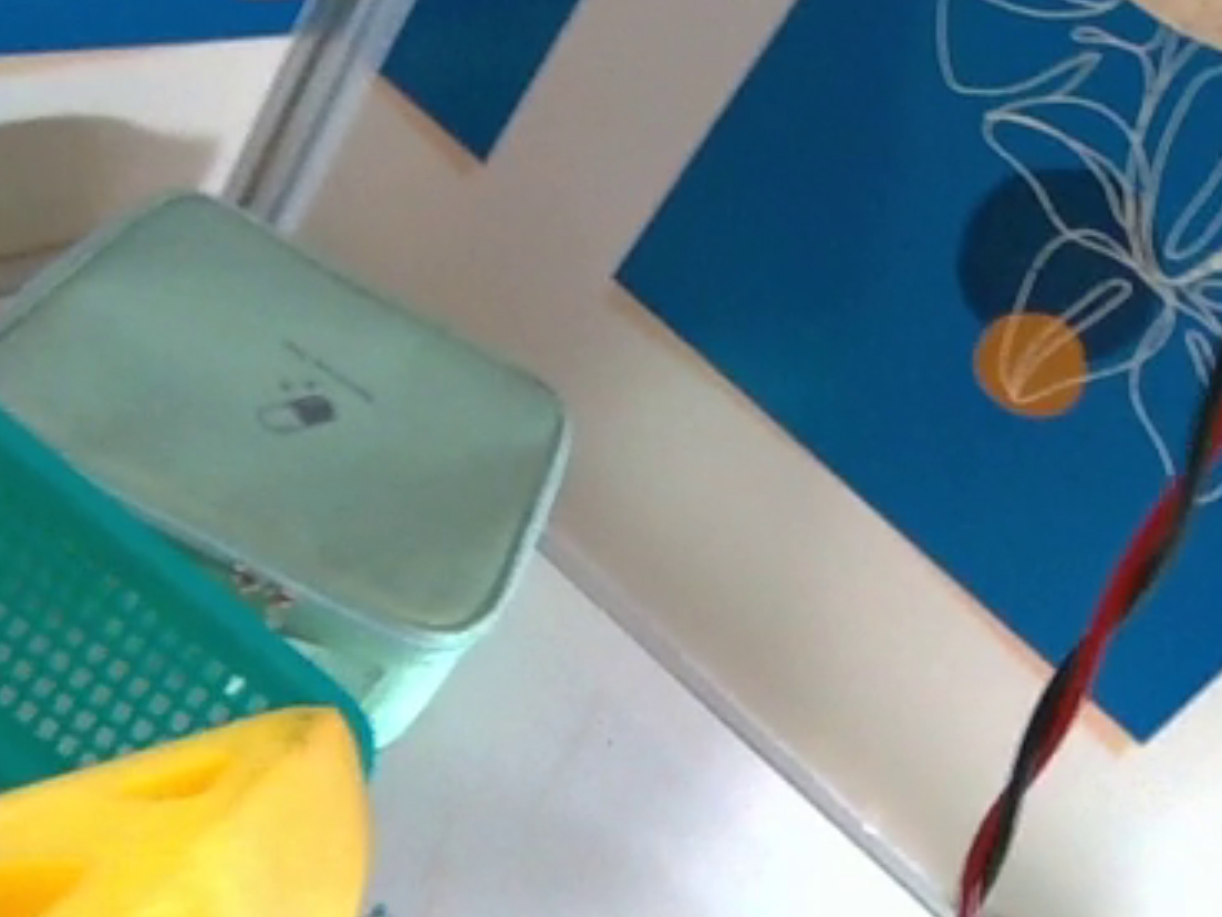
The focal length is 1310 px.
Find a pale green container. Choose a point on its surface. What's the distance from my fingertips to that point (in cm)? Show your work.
Where the fingertips would meet: at (811, 773), depth ≈ 9.4 cm
Pale green container: at (356, 463), depth ≈ 62.4 cm
Ahead = object depth - fingertip depth = 62.4 - 9.4 = 53.0 cm
Right of the fingertips ≈ -20.8 cm
Down from the fingertips ≈ 4.9 cm
Straight-line distance = sqrt(ahead^2 + right^2 + down^2) = sqrt(53.0^2 + (-20.8)^2 + 4.9^2) = 57.1 cm
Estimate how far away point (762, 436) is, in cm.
79.5
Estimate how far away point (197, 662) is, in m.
0.49
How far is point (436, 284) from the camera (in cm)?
86.1
